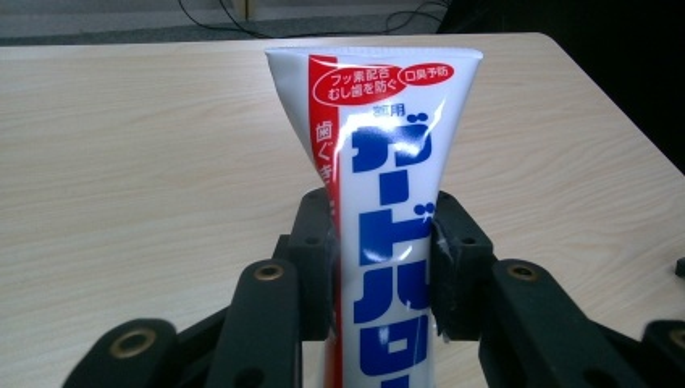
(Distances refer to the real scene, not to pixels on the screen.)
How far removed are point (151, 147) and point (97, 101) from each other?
0.077 m

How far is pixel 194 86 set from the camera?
0.363m

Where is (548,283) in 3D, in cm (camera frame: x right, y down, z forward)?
(4.0, 1.7, 6.7)

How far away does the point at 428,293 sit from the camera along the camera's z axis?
3.53 inches

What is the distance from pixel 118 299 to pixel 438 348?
0.787ft

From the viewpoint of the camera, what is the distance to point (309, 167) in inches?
13.33

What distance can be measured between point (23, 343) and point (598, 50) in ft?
4.339

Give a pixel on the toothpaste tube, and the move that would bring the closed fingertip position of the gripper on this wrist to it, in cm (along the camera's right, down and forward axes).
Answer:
[388,202], offset (0.2, -0.5, -2.6)

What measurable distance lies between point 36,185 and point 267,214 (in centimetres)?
18.2

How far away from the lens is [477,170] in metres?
0.382

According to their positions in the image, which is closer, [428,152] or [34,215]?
[428,152]

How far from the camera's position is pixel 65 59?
347 mm

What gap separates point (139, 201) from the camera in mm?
287

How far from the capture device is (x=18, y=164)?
0.282 meters

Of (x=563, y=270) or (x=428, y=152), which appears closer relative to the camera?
(x=428, y=152)

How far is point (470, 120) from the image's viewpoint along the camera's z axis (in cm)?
42.4

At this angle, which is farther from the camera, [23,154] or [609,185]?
[609,185]

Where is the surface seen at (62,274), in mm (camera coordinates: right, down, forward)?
(-199, 57, 247)
